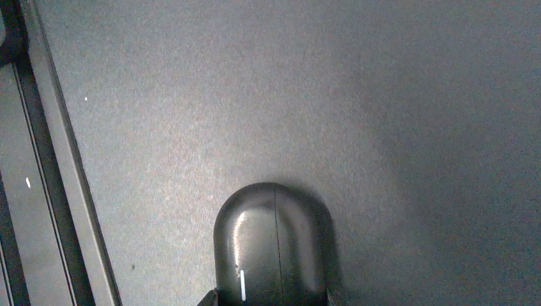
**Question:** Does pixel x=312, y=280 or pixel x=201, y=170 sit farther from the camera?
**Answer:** Pixel x=201, y=170

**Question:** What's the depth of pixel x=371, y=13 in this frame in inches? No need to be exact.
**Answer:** About 5 inches

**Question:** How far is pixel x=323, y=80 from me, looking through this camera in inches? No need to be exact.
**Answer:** About 5 inches

